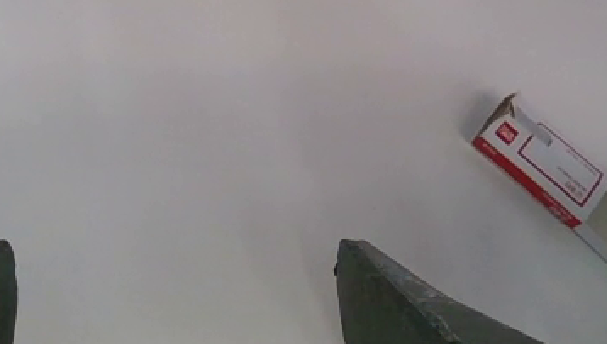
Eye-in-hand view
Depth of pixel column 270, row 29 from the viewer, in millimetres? Estimated at 383 mm.
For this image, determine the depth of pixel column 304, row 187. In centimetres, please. Approximately 34.7 cm.
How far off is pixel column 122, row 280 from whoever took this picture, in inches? That's 11.4 in.
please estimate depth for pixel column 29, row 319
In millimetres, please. Around 266 mm.
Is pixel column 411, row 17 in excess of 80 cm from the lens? No
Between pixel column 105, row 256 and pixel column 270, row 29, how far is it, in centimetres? 15.6 cm
